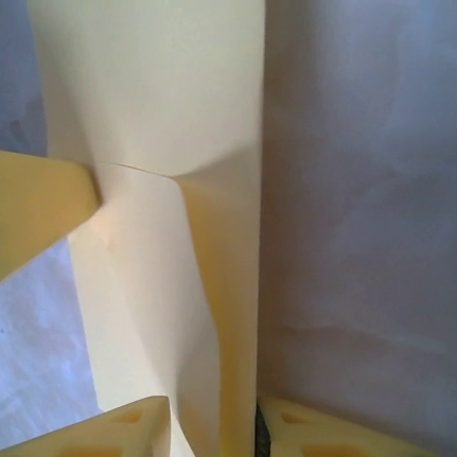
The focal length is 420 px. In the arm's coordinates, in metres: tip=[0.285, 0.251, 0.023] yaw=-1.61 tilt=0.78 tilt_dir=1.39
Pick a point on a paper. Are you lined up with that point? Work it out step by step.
Paper: at (226, 318)
Where the gripper would land, going straight down: (226, 406)
Offset right in the picture ≈ -0.003 m
Offset up in the picture ≈ 0.021 m
Picture right, in the arm's axes = (cos(yaw), sin(yaw)) = (cos(-1.61), sin(-1.61)) = (-0.039, -0.999)
Picture up, in the arm's axes = (-sin(yaw), cos(yaw)) = (0.999, -0.039)
Move = offset right × picture right + offset up × picture up = -0.003 × (-0.039, -0.999) + 0.021 × (0.999, -0.039) = (0.021, 0.002) m
Target = tip + move = (0.285, 0.251) + (0.021, 0.002) = (0.306, 0.253) m
Distance to move = √(0.021² + 0.002²) = 0.021 m
Lined up (within 0.02 m)? 0.021 ≥ 0.02, so no
